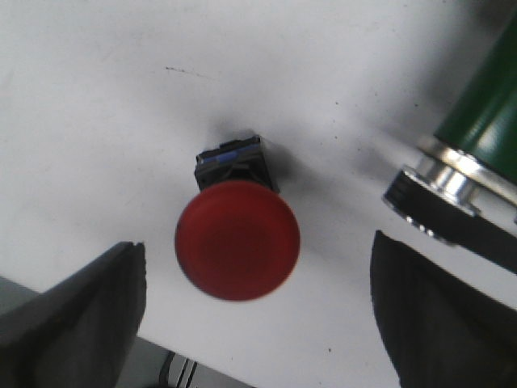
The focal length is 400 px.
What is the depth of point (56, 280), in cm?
20.5
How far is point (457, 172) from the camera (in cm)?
12.1
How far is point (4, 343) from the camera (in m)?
0.061
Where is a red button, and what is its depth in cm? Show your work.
Pixel: (237, 234)
Endpoints: (194, 198), (280, 283)
Span in the image = √((280 - 194)² + (283 - 198)²) = 121 px
True span ≈ 3.8 cm
Distance = focal length · true span / span in the image = 400 · 3.8 / 121 = 12.6 cm
